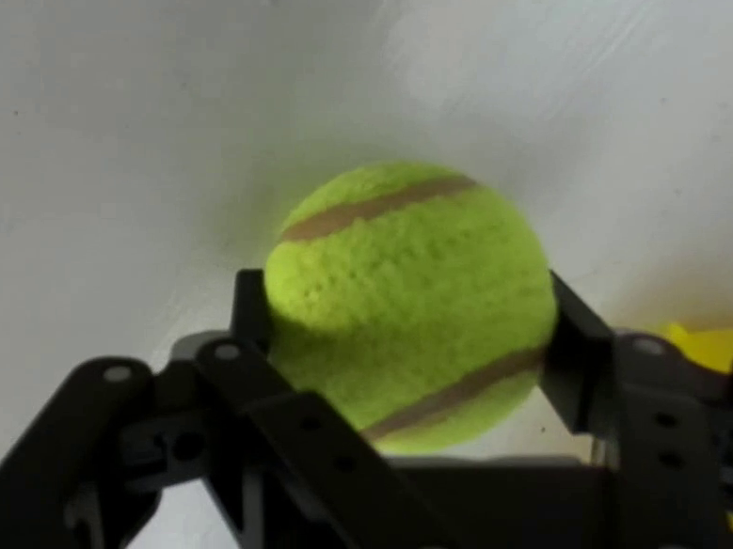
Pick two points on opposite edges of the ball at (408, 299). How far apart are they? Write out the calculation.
True size: about 6.2 cm
Endpoints: (292, 210), (531, 393)
Size in the image = sqrt((531 - 292)^2 + (393 - 210)^2) = 301 px
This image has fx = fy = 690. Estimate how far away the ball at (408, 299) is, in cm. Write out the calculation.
Depth = focal length * true size / size in the image = 690 * 6.2 / 301 = 14.2 cm
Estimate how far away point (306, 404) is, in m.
0.099
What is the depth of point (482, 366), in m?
0.132
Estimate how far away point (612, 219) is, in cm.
18.6
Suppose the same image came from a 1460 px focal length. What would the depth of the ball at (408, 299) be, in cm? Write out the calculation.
Depth = focal length * true size / size in the image = 1460 * 6.2 / 301 = 30.1 cm
